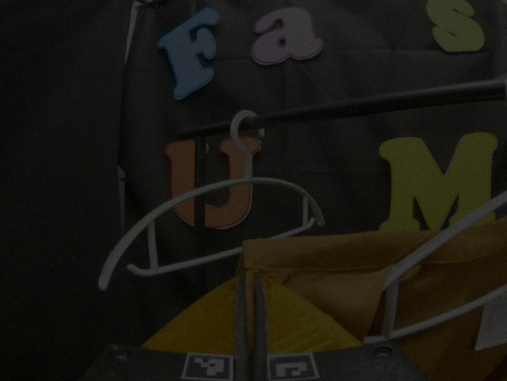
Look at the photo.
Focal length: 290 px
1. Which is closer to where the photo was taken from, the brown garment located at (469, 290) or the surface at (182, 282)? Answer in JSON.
{"result": "brown garment located at (469, 290)"}
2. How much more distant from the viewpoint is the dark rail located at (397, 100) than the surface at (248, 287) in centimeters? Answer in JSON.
{"result_cm": 5.2}
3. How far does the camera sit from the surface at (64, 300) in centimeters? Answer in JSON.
{"result_cm": 63.1}
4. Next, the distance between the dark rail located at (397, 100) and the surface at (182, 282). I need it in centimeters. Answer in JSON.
{"result_cm": 84.5}
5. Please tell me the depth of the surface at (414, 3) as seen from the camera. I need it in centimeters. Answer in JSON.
{"result_cm": 56.4}
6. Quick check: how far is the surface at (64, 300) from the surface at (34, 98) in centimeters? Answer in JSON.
{"result_cm": 63.8}
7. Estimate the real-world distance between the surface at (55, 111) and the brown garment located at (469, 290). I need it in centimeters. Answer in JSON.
{"result_cm": 90.1}
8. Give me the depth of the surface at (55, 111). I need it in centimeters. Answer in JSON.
{"result_cm": 62.3}
